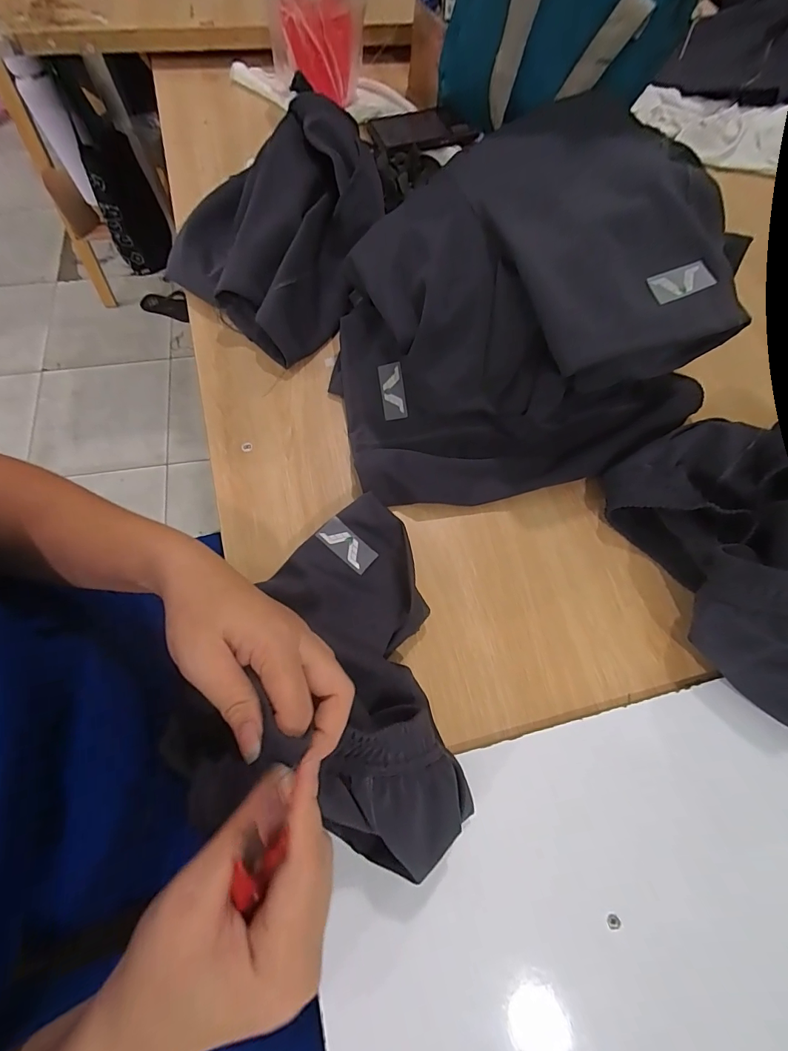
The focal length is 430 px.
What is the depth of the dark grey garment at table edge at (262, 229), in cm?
50.9
